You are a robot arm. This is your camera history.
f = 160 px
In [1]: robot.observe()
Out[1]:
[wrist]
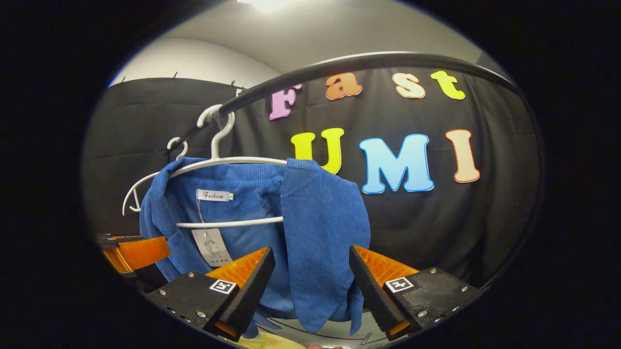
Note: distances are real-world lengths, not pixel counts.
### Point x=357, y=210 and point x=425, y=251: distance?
720 millimeters

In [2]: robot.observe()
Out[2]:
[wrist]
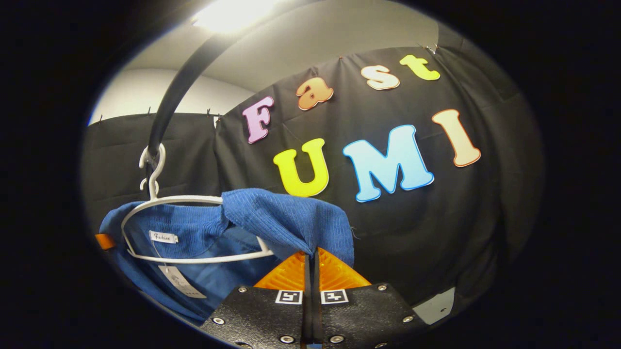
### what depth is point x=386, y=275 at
527 millimeters

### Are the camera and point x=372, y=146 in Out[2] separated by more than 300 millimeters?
yes

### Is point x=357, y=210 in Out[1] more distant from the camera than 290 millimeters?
no

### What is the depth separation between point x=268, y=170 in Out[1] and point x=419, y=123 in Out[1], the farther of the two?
373 millimeters

